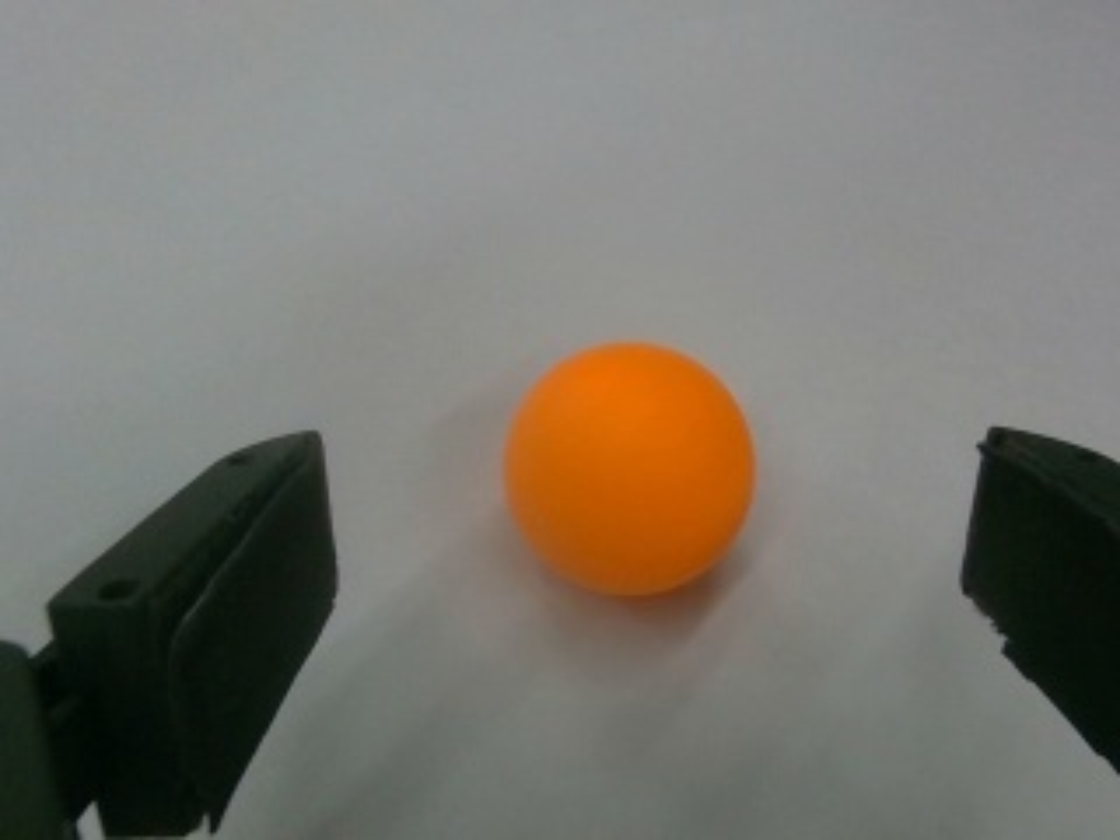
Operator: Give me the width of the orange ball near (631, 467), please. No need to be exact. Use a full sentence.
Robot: Side to side, the width of the orange ball near (631, 467) is about 0.04 m.
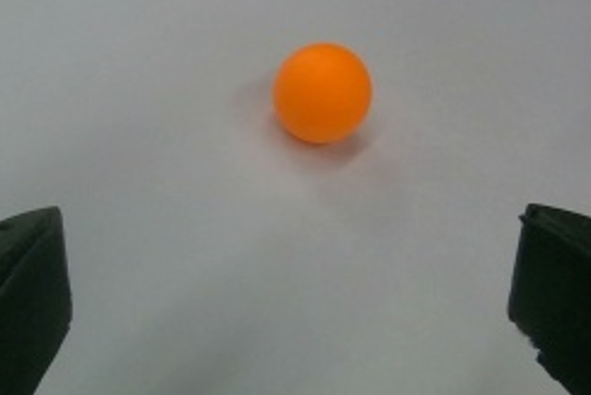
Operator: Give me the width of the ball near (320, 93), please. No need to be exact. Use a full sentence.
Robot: Side to side, the width of the ball near (320, 93) is about 0.04 m.
